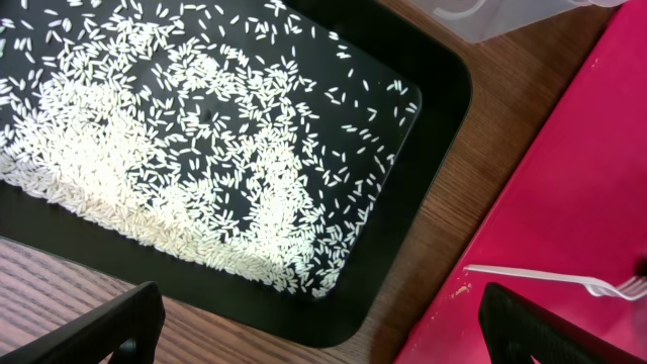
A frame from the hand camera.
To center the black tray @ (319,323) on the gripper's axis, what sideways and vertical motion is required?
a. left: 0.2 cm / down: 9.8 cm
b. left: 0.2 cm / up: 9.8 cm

a. left: 0.2 cm / down: 9.8 cm

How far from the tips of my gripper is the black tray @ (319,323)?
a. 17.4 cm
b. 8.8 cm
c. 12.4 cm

c. 12.4 cm

